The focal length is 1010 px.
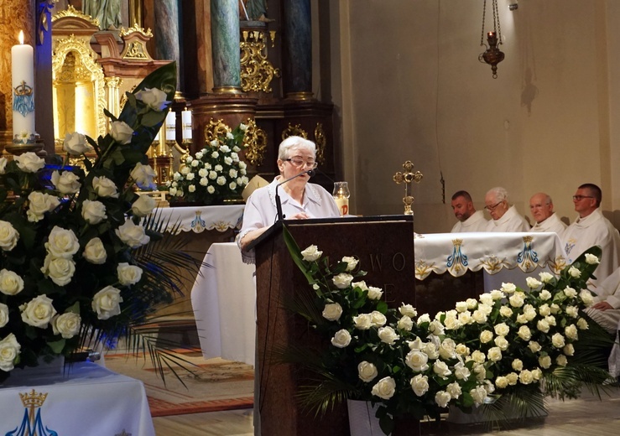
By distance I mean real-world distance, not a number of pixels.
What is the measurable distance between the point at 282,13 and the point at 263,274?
925 cm

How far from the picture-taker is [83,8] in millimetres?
11477

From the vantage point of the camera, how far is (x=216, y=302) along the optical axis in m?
7.46

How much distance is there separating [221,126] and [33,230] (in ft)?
30.0

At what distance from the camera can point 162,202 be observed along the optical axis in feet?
32.2

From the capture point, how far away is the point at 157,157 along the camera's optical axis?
10.8 meters

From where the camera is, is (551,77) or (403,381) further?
(551,77)

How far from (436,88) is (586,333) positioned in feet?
21.9

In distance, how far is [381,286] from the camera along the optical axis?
4.39 m

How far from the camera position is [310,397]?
13.4 feet

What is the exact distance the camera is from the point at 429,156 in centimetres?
1236

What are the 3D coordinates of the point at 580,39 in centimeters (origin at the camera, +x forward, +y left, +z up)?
(935, -250, 165)

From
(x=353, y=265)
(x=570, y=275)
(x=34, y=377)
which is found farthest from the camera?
(x=570, y=275)

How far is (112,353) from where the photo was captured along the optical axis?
27.3 feet

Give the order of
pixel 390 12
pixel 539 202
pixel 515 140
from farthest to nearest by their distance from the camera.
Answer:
pixel 390 12 > pixel 515 140 > pixel 539 202

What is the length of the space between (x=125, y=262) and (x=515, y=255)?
409 cm

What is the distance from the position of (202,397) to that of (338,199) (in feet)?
5.62

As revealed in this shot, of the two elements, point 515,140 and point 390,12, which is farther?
point 390,12

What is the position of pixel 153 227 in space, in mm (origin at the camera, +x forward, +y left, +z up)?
(3350, 520, -32)

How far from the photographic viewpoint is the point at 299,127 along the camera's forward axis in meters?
13.1

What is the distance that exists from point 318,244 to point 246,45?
9.15 metres

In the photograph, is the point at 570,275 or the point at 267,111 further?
the point at 267,111

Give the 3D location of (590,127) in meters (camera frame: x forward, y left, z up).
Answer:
(9.26, -2.57, 0.83)
